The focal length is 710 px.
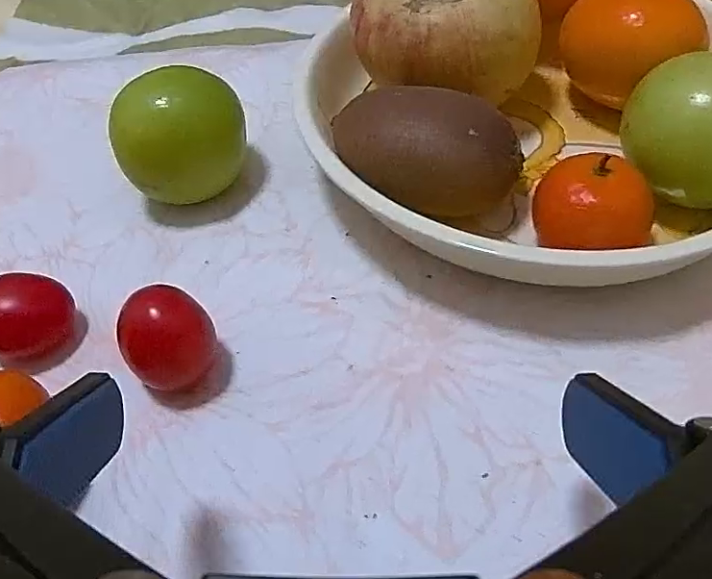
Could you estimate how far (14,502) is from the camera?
2.86 inches

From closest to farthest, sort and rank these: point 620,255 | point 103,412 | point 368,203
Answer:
point 103,412
point 620,255
point 368,203

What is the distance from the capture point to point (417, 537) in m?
0.181

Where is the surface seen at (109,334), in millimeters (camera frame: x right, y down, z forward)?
(-84, 16, 235)

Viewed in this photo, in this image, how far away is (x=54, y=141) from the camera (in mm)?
312

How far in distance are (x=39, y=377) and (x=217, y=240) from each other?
0.082 metres

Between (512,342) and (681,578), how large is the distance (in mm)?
160

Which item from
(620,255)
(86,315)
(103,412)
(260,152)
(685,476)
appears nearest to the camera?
(685,476)

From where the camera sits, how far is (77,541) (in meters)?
0.067

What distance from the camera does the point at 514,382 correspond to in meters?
0.209

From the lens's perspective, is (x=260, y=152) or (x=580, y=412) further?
(x=260, y=152)

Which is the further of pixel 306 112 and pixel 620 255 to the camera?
pixel 306 112

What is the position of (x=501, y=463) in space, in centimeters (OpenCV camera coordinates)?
(4.0, 4.9, 19.3)

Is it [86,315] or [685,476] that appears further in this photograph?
[86,315]

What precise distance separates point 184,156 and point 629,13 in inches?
6.87

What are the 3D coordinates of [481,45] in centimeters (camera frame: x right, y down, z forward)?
(4.4, -8.4, 23.6)

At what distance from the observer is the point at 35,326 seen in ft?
0.719

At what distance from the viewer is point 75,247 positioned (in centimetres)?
26.5

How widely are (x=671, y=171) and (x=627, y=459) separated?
136 mm

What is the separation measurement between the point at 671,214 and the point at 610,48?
0.067m

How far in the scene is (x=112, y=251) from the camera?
261 millimetres

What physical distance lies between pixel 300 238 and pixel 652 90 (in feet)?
0.437

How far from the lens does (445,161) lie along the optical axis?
22.1 cm
